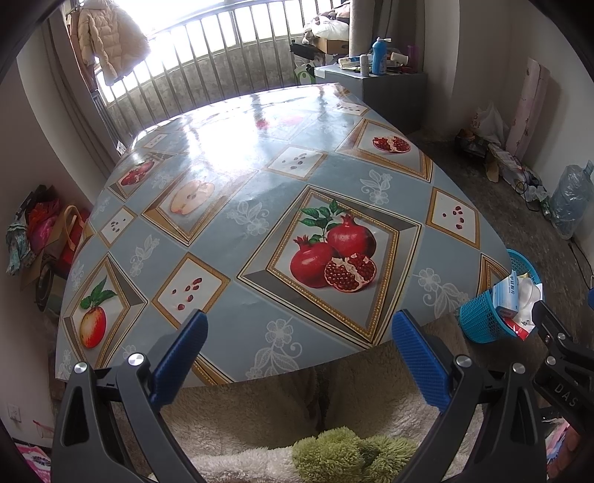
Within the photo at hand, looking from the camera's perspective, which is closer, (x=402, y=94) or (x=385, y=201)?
(x=385, y=201)

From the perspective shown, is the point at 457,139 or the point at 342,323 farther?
the point at 457,139

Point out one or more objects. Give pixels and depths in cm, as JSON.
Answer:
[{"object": "table", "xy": [260, 208], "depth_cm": 24.6}]

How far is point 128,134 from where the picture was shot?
5.444 ft

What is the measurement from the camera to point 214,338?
0.172 meters

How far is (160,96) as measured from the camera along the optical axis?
5.067 feet

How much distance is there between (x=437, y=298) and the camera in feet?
0.538

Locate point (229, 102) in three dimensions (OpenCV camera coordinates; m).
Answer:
(-0.178, -0.388, 0.487)

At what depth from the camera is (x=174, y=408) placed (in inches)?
6.00

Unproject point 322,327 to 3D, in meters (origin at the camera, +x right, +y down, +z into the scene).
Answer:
(0.019, 0.059, 0.167)

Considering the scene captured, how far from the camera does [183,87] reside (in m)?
1.570

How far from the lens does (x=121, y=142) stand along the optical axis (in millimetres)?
1163

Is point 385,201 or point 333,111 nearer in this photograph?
point 385,201

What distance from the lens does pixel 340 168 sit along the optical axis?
0.268m

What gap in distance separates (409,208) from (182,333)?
0.760 feet

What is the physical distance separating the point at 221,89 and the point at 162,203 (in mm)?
2159

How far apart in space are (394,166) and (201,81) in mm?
2261

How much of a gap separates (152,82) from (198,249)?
92.60 inches
